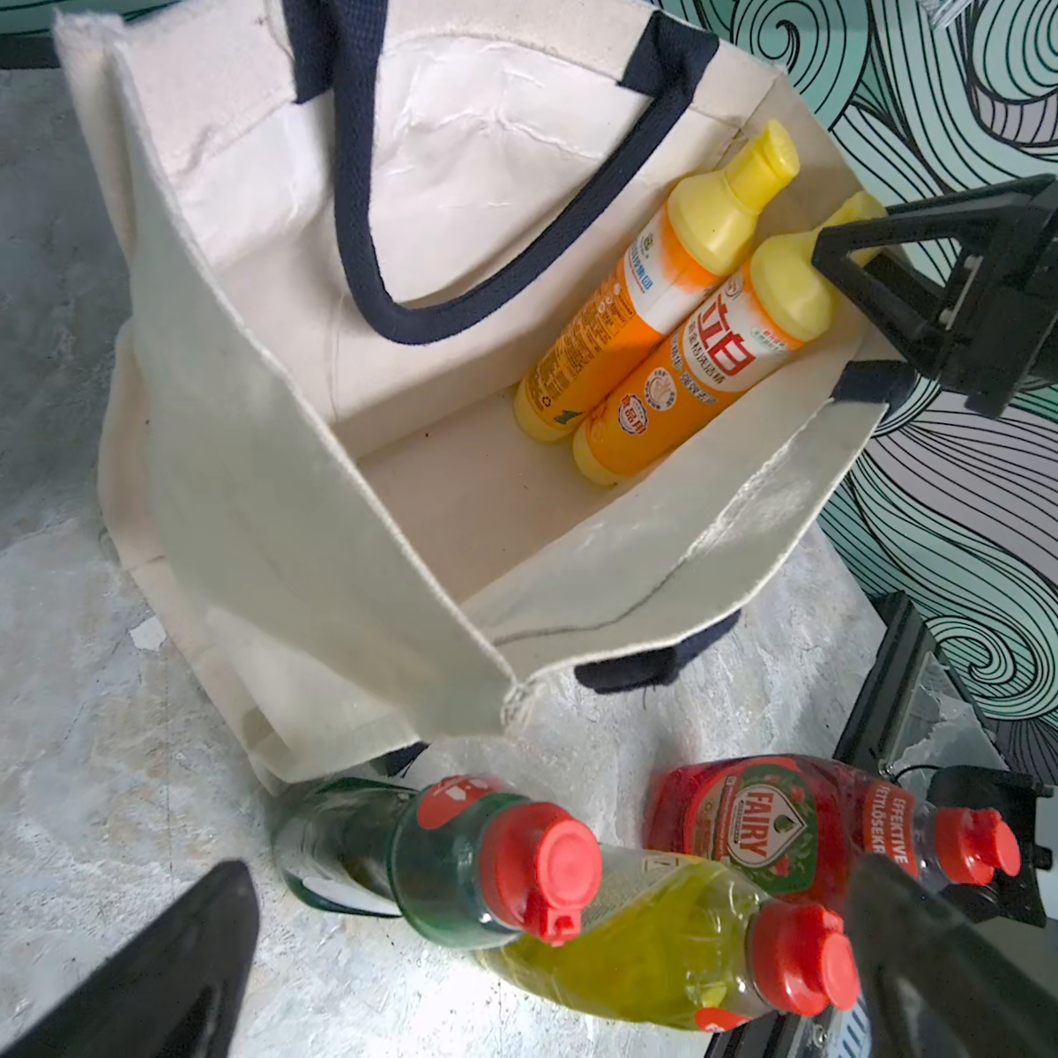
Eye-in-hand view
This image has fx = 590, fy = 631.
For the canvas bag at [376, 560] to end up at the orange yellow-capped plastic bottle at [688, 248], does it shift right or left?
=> Right.
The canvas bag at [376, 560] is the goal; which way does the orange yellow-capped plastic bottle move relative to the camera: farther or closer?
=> Closer.
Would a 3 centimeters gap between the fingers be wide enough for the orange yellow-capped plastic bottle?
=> No.
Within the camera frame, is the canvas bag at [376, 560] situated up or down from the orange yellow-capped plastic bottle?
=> Down.
